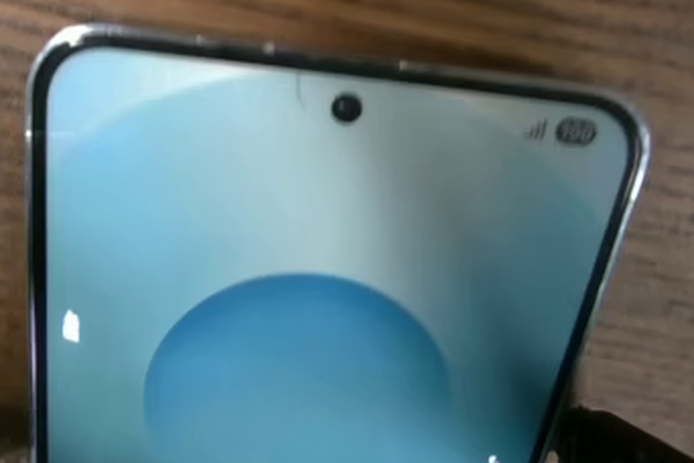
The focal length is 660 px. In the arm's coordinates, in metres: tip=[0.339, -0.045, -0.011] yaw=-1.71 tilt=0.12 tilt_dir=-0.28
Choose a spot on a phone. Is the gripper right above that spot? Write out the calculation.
Phone: pixel (325, 224)
Going straight down, the gripper lands at: (265, 440)
Offset right in the picture ≈ 0.007 m
Offset up in the picture ≈ 0.034 m
Picture right, in the arm's axes = (cos(yaw), sin(yaw)) = (cos(-1.71), sin(-1.71)) = (-0.139, -0.990)
Picture up, in the arm's axes = (-sin(yaw), cos(yaw)) = (0.990, -0.139)
Move = offset right × picture right + offset up × picture up = 0.007 × (-0.139, -0.990) + 0.034 × (0.990, -0.139) = (0.033, -0.012) m
Goal = tip + move = (0.339, -0.045) + (0.033, -0.012) = (0.372, -0.057) m
Length of the move = √(0.033² + (-0.012)²) = 0.035 m
Lined up (within 0.02 m)? 0.035 ≥ 0.02, so no
